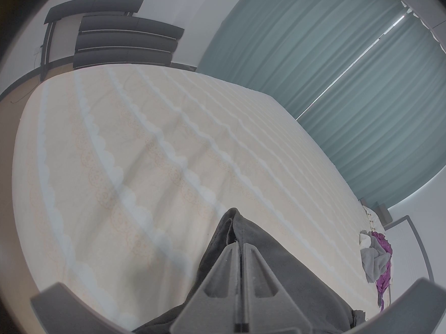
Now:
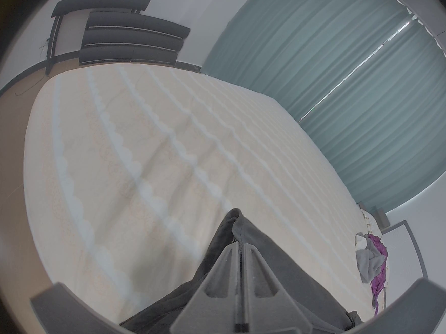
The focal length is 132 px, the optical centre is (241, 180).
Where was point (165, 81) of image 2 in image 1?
[156, 79]
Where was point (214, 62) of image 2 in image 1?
[209, 62]
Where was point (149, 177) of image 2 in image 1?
[132, 184]
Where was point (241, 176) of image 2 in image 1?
[238, 178]
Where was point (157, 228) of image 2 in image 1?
[141, 242]
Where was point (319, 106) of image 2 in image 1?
[317, 102]
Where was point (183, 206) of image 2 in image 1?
[171, 216]
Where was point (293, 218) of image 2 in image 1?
[296, 221]
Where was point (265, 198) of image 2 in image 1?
[265, 201]
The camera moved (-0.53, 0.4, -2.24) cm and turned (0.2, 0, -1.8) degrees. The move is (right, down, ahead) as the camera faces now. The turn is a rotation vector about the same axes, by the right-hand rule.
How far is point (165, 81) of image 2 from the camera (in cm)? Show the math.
Same point in image 1: (156, 79)
Lens distortion: too large to triangulate
Depth by eye ≈ 25.5 cm
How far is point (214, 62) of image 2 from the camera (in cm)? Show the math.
Same point in image 1: (209, 62)
Lens distortion: too large to triangulate
Depth by eye ≈ 150.0 cm
